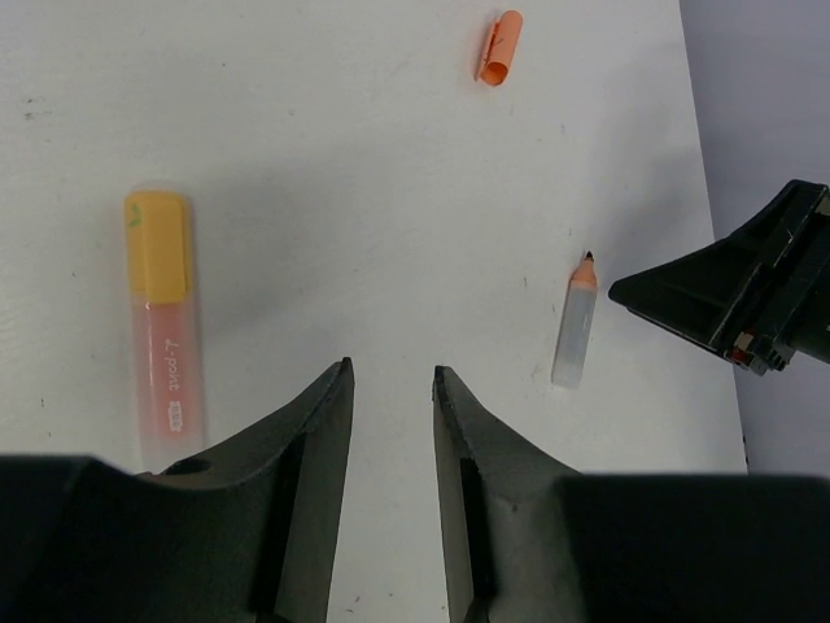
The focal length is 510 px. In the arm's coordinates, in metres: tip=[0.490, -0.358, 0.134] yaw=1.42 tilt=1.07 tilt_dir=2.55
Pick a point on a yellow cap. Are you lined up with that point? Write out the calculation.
Yellow cap: pixel (157, 214)
Spot straight below the gripper: (256, 357)
Error right in the image ≈ -0.047 m
Error up in the image ≈ 0.059 m
Image right, in the arm's axes = (cos(yaw), sin(yaw)) = (cos(1.42), sin(1.42)) = (0.150, 0.989)
Image up, in the arm's axes = (-sin(yaw), cos(yaw)) = (-0.989, 0.150)
Move = error right * image right + error up * image up = -0.047 * (0.150, 0.989) + 0.059 * (-0.989, 0.150) = (-0.065, -0.038) m
Goal = tip + move = (0.490, -0.358) + (-0.065, -0.038) = (0.425, -0.396) m
Distance to move = sqrt((-0.065)^2 + (-0.038)^2) = 0.075 m
Lined up (within 0.02 m)? 0.075 >= 0.02, so no
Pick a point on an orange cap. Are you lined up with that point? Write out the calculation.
Orange cap: pixel (502, 38)
Spot straight below the gripper: (256, 357)
Error right in the image ≈ 0.136 m
Error up in the image ≈ 0.191 m
Image right, in the arm's axes = (cos(yaw), sin(yaw)) = (cos(1.42), sin(1.42)) = (0.150, 0.989)
Image up, in the arm's axes = (-sin(yaw), cos(yaw)) = (-0.989, 0.150)
Move = error right * image right + error up * image up = 0.136 * (0.150, 0.989) + 0.191 * (-0.989, 0.150) = (-0.168, 0.163) m
Goal = tip + move = (0.490, -0.358) + (-0.168, 0.163) = (0.322, -0.195) m
Distance to move = sqrt((-0.168)^2 + 0.163^2) = 0.234 m
Lined up (within 0.02 m)? 0.234 >= 0.02, so no
